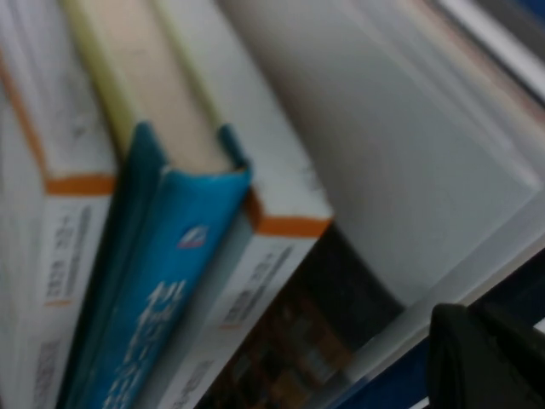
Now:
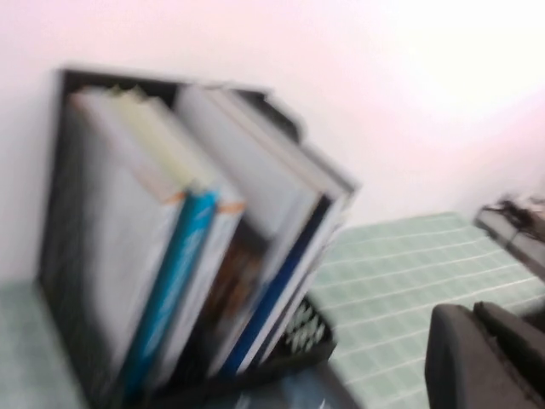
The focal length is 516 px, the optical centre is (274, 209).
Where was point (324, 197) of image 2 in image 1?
out of view
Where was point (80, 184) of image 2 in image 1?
out of view
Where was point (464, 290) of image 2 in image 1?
out of view
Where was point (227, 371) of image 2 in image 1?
out of view
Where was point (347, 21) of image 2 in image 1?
out of view
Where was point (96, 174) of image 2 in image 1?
out of view
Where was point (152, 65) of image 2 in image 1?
out of view
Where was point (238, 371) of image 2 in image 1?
out of view
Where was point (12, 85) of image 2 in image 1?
out of view
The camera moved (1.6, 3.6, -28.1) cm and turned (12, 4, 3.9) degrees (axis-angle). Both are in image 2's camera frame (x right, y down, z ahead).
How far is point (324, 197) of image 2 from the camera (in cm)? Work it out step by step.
In image 1: out of view, so can't triangulate
Depth by eye ≈ 39.7 cm
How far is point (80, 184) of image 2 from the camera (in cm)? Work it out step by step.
In image 1: out of view, so can't triangulate
Depth by eye ≈ 52.3 cm
